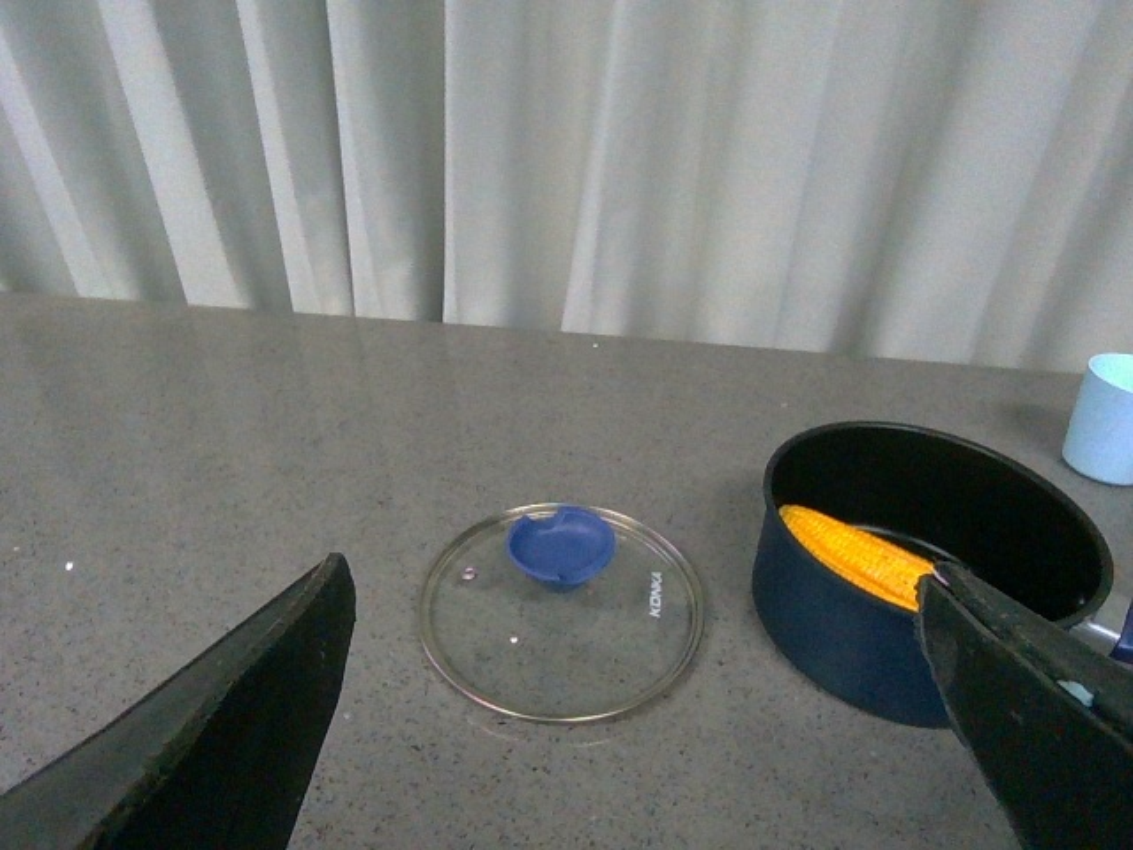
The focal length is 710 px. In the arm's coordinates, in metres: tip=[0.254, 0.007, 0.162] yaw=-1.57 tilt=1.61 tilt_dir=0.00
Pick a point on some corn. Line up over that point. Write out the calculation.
Corn: pixel (857, 555)
Going straight down, the gripper lands: below the image
Offset right in the image ≈ 0.147 m
Offset up in the image ≈ 0.210 m
Image right, in the arm's axes = (cos(yaw), sin(yaw)) = (cos(-1.57), sin(-1.57)) = (0.001, -1.000)
Image up, in the arm's axes = (-sin(yaw), cos(yaw)) = (1.000, 0.001)
Move = offset right · image right + offset up · image up = 0.147 · (0.001, -1.000) + 0.210 · (1.000, 0.001) = (0.210, -0.147) m
New position = tip + move = (0.254, 0.007) + (0.210, -0.147) = (0.464, -0.140) m
Distance to move = √(0.210² + (-0.147)²) = 0.256 m
Lined up to begin with (within 0.02 m)? 0.256 ≥ 0.02, so no
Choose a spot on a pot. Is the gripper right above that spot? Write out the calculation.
Pot: pixel (850, 622)
Going straight down, the gripper lands: below the image
Offset right in the image ≈ 0.136 m
Offset up in the image ≈ 0.179 m
Image right, in the arm's axes = (cos(yaw), sin(yaw)) = (cos(-1.57), sin(-1.57)) = (0.001, -1.000)
Image up, in the arm's axes = (-sin(yaw), cos(yaw)) = (1.000, 0.001)
Move = offset right · image right + offset up · image up = 0.136 · (0.001, -1.000) + 0.179 · (1.000, 0.001) = (0.179, -0.136) m
New position = tip + move = (0.254, 0.007) + (0.179, -0.136) = (0.433, -0.129) m
Distance to move = √(0.179² + (-0.136)²) = 0.225 m
Lined up (within 0.02 m)? 0.225 ≥ 0.02, so no
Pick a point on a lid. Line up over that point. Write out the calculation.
Lid: pixel (565, 611)
Going straight down, the gripper lands: below the image
Offset right in the image ≈ 0.000 m
Offset up in the image ≈ 0.245 m
Image right, in the arm's axes = (cos(yaw), sin(yaw)) = (cos(-1.57), sin(-1.57)) = (0.001, -1.000)
Image up, in the arm's axes = (-sin(yaw), cos(yaw)) = (1.000, 0.001)
Move = offset right · image right + offset up · image up = 0.000 · (0.001, -1.000) + 0.245 · (1.000, 0.001) = (0.245, 0.000) m
New position = tip + move = (0.254, 0.007) + (0.245, 0.000) = (0.499, 0.007) m
Distance to move = √(0.245² + 0.000²) = 0.245 m
Lined up to begin with (within 0.02 m)? 0.245 ≥ 0.02, so no
